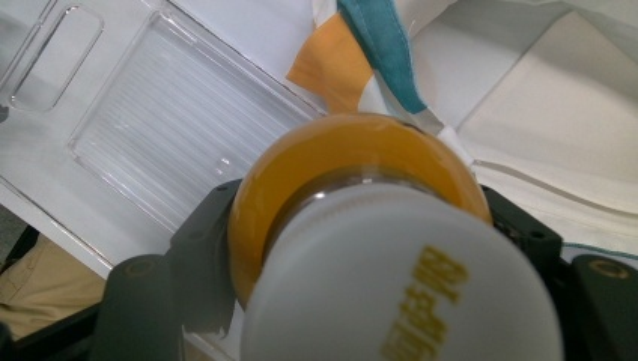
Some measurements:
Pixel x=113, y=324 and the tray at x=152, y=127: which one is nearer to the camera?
pixel x=113, y=324

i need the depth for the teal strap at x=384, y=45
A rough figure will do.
0.18m

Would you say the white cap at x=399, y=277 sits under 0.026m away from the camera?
no

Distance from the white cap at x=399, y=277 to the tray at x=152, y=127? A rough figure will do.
0.28m

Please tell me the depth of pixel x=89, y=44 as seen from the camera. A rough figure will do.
0.28m

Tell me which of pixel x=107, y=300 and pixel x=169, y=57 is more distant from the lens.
pixel x=169, y=57

